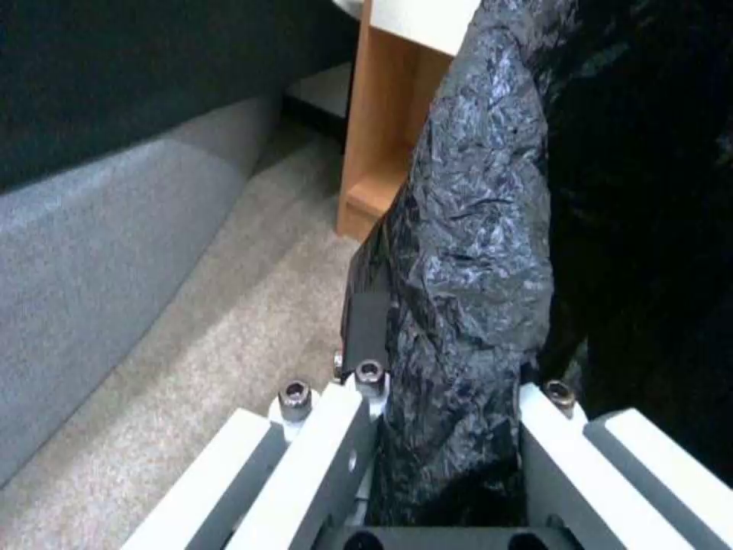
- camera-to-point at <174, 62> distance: 37 cm
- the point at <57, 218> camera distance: 31 cm
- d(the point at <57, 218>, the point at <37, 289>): 5 cm
